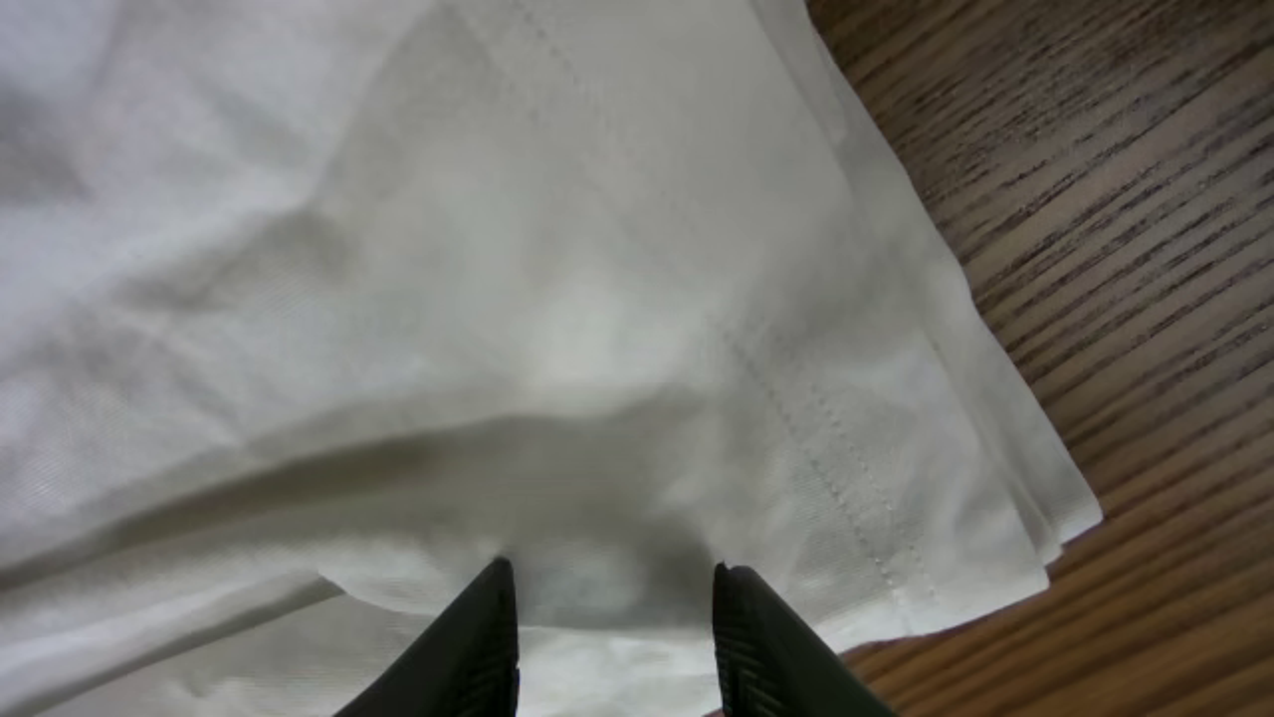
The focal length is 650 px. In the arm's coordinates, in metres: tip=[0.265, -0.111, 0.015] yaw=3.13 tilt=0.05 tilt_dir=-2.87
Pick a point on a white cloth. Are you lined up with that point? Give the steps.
White cloth: at (484, 279)
Spot straight below the gripper: (624, 487)
Offset right in the picture ≈ -0.021 m
Offset up in the picture ≈ 0.041 m
Picture right, in the arm's axes = (cos(yaw), sin(yaw)) = (cos(3.13), sin(3.13)) = (-1.000, 0.012)
Picture up, in the arm's axes = (-sin(yaw), cos(yaw)) = (-0.012, -1.000)
Move = offset right × picture right + offset up × picture up = -0.021 × (-1.000, 0.012) + 0.041 × (-0.012, -1.000) = (0.021, -0.041) m
New position = tip + move = (0.265, -0.111) + (0.021, -0.041) = (0.286, -0.152) m
Distance to move = √(0.021² + (-0.041)²) = 0.046 m
Lined up (within 0.02 m)? 0.046 ≥ 0.02, so no
